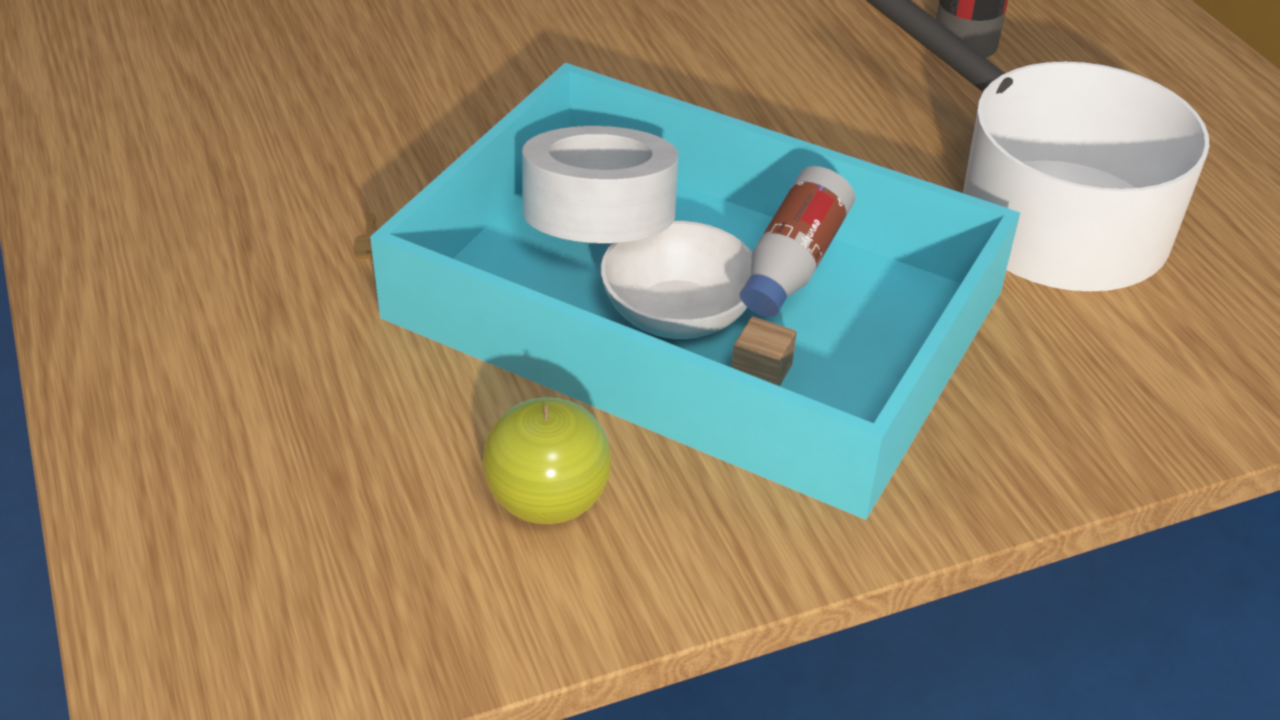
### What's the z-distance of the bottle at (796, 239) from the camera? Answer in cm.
104.4 centimeters

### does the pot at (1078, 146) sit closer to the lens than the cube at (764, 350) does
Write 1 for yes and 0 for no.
0

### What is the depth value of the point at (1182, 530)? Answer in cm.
218.7 centimeters

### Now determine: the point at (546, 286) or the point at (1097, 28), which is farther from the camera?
the point at (1097, 28)

